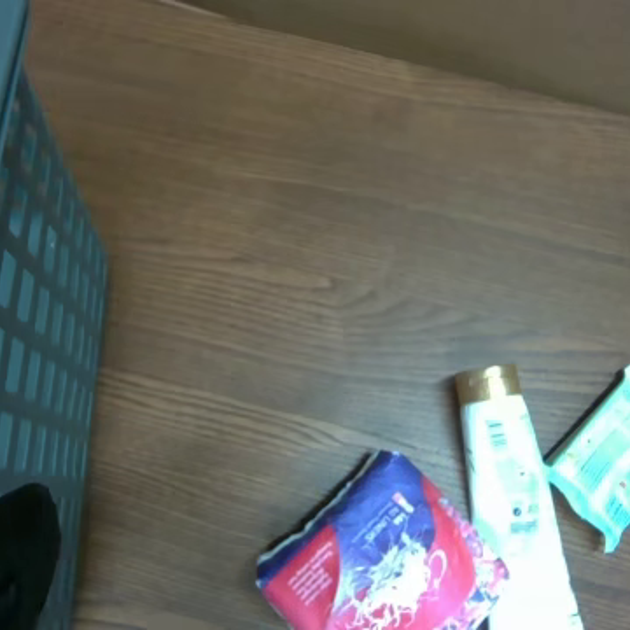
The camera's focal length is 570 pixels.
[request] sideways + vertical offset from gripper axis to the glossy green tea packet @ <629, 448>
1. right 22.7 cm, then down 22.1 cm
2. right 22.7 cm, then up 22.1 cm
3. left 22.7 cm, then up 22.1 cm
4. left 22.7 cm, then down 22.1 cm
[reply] 1.
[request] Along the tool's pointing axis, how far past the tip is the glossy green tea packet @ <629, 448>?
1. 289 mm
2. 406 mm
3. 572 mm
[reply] 1.
